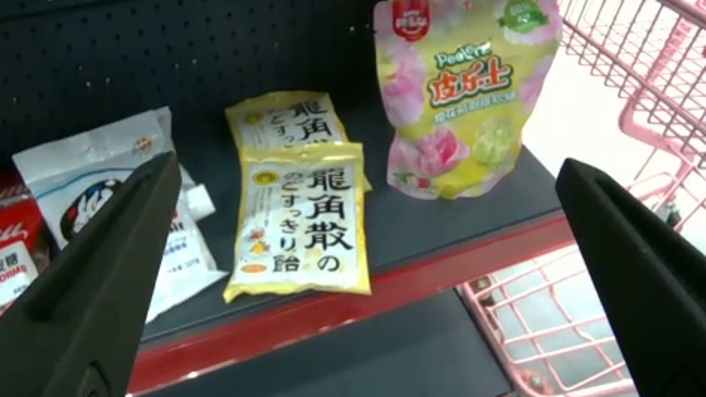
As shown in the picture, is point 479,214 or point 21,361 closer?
point 21,361

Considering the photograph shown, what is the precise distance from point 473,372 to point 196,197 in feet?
1.800

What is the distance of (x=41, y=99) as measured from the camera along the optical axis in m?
0.512

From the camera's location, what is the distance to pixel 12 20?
0.453 metres

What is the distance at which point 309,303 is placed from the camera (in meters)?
0.437

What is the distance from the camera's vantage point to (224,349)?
16.90 inches

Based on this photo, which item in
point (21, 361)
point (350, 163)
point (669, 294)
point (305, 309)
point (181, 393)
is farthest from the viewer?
point (181, 393)

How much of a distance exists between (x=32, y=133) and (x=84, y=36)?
0.444 feet

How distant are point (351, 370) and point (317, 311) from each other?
38.7 centimetres

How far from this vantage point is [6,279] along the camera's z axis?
1.317ft

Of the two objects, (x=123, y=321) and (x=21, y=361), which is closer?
(x=21, y=361)

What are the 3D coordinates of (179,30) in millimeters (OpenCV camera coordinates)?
(-188, -181, 519)

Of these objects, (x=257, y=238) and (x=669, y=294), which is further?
(x=257, y=238)

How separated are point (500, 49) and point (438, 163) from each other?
0.391 ft

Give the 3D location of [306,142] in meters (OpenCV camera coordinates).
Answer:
(-0.054, -0.063, 0.551)

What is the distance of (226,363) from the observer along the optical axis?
43.6 cm

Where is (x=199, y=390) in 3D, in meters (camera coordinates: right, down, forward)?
(-0.242, 0.301, 0.757)

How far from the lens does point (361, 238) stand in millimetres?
462

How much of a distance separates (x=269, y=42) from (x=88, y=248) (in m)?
0.518

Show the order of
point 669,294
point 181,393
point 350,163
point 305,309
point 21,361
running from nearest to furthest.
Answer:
point 21,361 → point 669,294 → point 305,309 → point 350,163 → point 181,393

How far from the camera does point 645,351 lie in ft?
0.317

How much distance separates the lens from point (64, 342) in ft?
0.234

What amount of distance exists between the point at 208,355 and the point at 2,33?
36.7 centimetres
